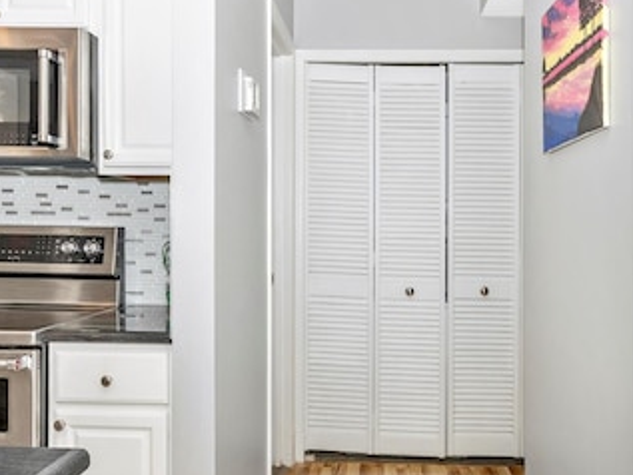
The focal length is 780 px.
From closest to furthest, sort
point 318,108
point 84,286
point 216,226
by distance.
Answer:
point 216,226
point 84,286
point 318,108

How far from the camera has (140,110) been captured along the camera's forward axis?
2.60m

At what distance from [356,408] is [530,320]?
62.3 inches

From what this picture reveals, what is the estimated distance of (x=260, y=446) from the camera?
298cm

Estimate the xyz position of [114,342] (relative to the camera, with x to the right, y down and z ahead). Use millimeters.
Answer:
(-576, 299, 2190)

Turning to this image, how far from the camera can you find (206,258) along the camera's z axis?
2.12 m

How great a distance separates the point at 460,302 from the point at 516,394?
548 millimetres

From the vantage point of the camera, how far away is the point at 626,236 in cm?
161

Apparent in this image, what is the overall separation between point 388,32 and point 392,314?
4.74ft

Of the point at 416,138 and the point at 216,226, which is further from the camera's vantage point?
the point at 416,138

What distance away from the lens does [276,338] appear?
3.91 metres

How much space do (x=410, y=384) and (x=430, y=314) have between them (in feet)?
1.24

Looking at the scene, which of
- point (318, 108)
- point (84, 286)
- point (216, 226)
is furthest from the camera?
point (318, 108)

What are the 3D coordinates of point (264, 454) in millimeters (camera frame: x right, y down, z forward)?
(-208, 864, 3064)

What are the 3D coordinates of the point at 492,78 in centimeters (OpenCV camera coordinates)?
(89, -81, 401)

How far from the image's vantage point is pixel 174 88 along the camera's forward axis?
2149 millimetres

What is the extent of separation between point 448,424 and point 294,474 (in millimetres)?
836

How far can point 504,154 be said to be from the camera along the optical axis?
4010mm

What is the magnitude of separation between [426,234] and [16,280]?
2.06m

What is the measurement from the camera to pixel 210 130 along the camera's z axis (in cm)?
214

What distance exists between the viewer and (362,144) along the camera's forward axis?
4.02 meters

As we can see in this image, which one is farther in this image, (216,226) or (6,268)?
(6,268)

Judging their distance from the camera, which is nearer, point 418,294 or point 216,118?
point 216,118
